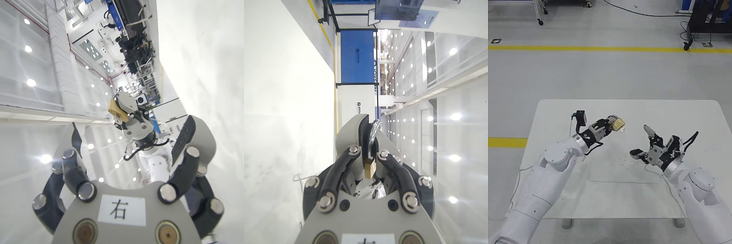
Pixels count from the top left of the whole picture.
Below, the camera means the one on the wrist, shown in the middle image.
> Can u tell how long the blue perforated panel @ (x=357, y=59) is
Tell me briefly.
Best guess, 1.23 m.
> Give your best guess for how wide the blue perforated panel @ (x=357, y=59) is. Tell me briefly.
Approximately 0.77 m.
